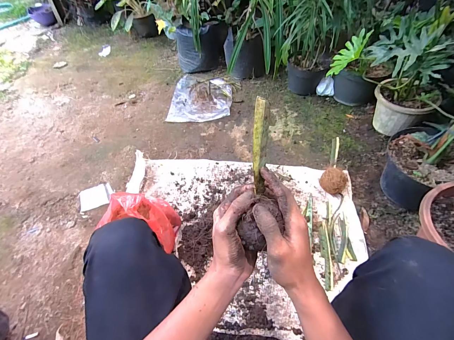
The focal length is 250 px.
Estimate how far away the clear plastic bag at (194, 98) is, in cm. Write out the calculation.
Edge pixels: (171, 99), (232, 99)
Real size ≈ 34.1 cm
Size in the image = 232 − 171 = 61 px
Depth = focal length × real size / size in the image = 250 × 34.1 / 61 = 139.8 cm
